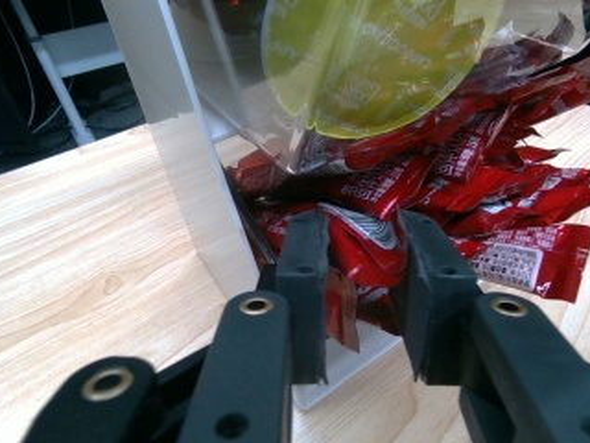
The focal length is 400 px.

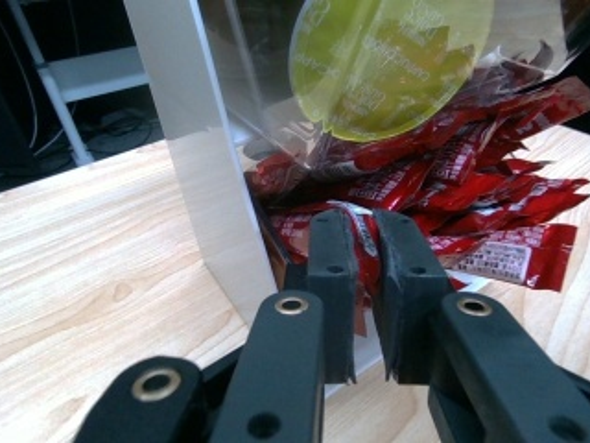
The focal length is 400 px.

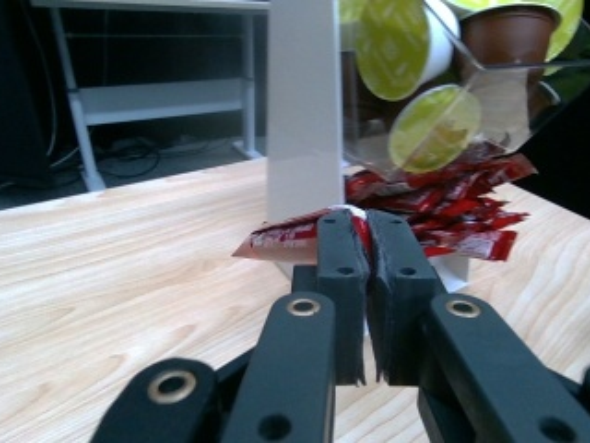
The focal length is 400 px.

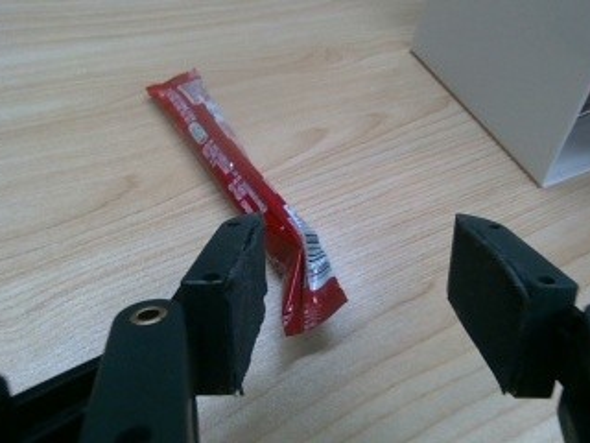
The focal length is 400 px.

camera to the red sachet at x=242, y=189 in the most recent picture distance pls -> 157 millimeters from the camera.
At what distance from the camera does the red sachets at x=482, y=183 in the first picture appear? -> Roughly 124 millimeters from the viewpoint.
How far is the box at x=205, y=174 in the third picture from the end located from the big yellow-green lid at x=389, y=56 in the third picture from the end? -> My estimate is 102 millimeters.
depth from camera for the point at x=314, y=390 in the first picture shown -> 184 millimeters, roughly.
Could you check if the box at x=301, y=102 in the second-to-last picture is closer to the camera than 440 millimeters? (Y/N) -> Y
